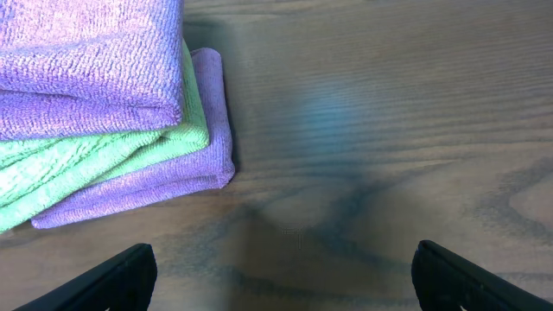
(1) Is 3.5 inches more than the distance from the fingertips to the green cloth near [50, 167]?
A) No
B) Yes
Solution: A)
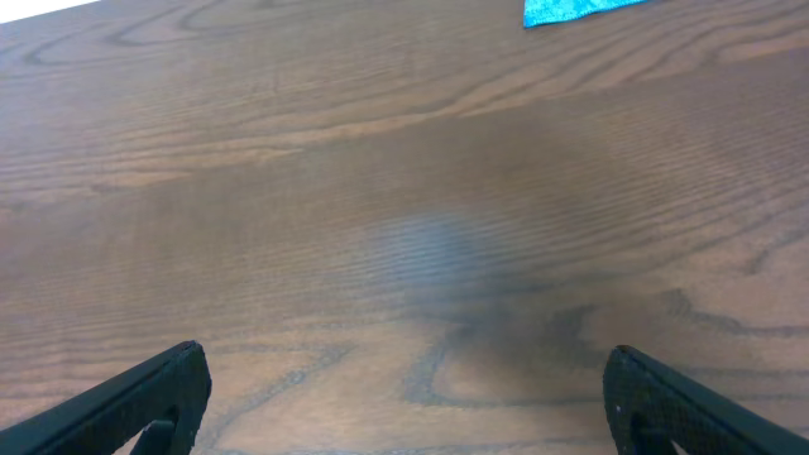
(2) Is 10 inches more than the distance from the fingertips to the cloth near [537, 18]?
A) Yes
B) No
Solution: B)
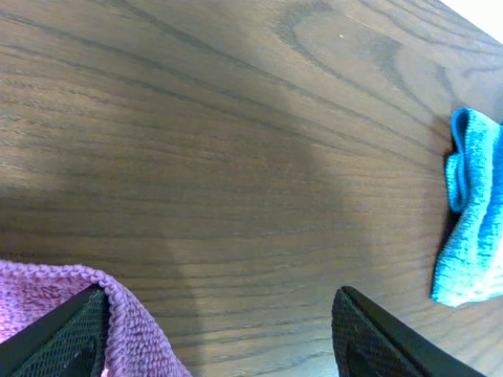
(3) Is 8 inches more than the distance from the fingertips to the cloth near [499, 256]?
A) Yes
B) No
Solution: B)
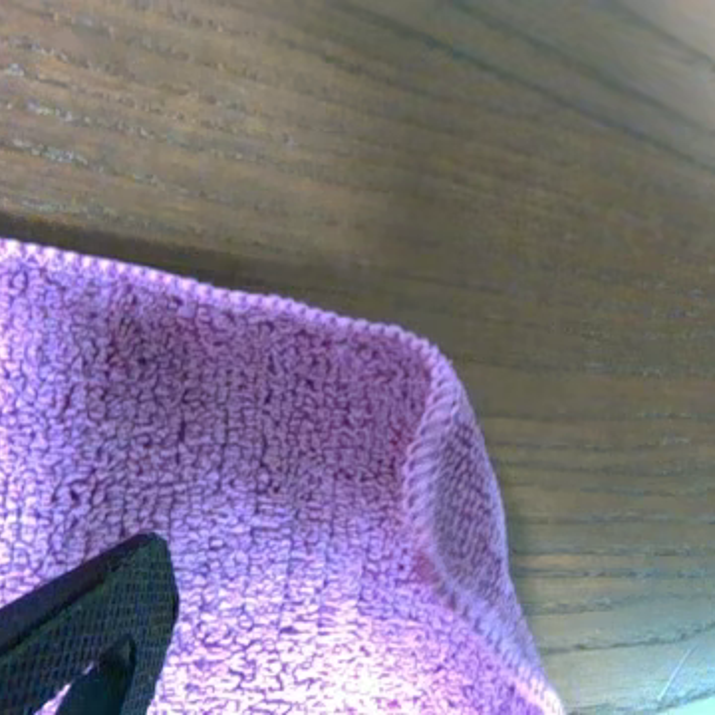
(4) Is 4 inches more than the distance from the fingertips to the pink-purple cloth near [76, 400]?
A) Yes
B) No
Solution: A)
